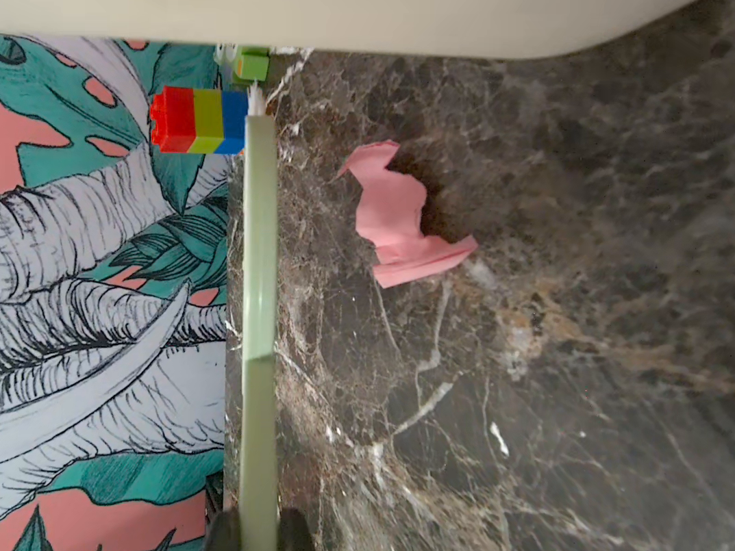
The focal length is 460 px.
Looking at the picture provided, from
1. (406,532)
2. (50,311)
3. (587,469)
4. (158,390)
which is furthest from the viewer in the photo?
(158,390)

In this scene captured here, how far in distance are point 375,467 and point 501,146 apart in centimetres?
14.4

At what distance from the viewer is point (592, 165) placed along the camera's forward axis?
0.445ft

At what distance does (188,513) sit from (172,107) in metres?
0.422

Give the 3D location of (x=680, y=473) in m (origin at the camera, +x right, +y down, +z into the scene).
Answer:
(0.067, 0.041, 0.125)

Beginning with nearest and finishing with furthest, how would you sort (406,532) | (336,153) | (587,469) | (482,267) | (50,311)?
(587,469)
(482,267)
(406,532)
(336,153)
(50,311)

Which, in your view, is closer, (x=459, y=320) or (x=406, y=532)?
(x=459, y=320)

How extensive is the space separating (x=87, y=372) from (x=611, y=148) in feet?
1.427

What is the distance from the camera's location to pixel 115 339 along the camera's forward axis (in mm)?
406

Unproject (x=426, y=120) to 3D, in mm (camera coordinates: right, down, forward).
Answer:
(20, -54, 182)

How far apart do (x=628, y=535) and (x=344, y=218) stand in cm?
15.0

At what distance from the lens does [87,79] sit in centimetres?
34.8

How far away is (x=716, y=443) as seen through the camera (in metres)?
0.119

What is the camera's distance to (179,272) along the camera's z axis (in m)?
0.430

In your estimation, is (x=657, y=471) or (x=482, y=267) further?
(x=482, y=267)

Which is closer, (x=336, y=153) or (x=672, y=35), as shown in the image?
(x=672, y=35)

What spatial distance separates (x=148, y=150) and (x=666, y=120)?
1.259ft

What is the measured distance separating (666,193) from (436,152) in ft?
0.242

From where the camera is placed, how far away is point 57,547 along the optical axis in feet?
1.353

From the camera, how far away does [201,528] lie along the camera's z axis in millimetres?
508

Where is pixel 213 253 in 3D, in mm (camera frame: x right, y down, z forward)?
(-158, -20, 447)

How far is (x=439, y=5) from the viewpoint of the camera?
8.4 centimetres

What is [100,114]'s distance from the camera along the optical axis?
359 mm
